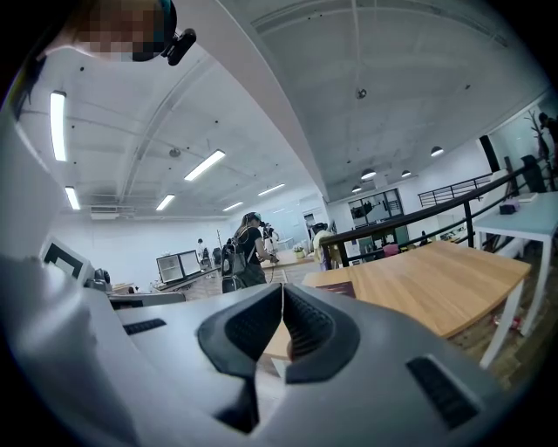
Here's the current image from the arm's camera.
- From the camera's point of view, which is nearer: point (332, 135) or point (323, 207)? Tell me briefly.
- Pretty sure it's point (332, 135).
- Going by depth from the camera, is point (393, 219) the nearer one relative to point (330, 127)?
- yes
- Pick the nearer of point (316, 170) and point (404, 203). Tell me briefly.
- Point (316, 170) is the nearer one.
